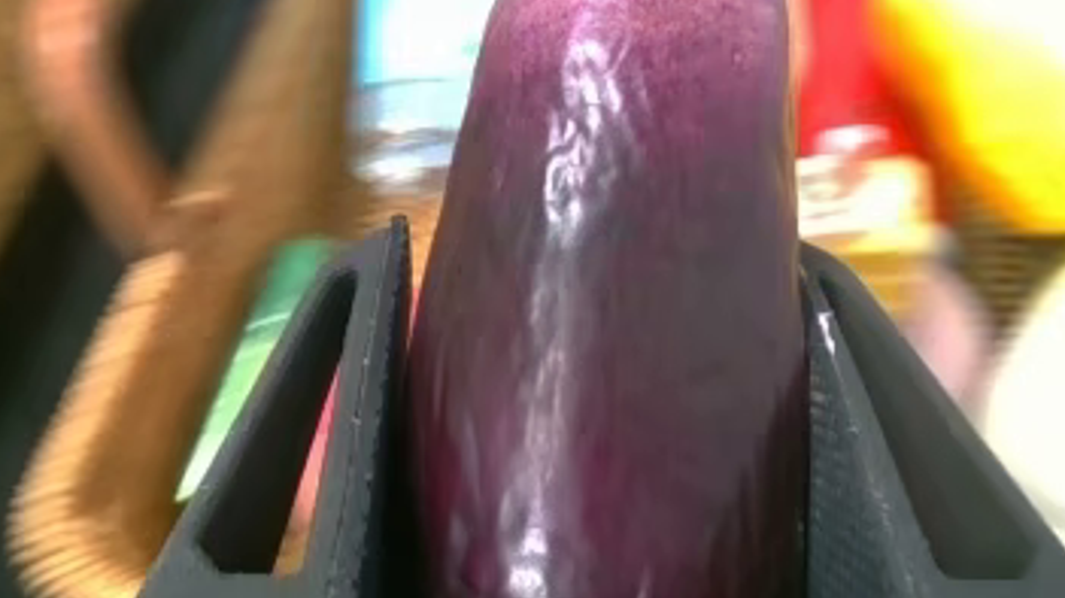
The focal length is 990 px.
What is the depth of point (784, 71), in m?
0.11
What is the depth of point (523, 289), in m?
0.09
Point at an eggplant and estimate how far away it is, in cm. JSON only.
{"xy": [608, 350], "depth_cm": 8.8}
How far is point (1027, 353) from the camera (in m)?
0.24
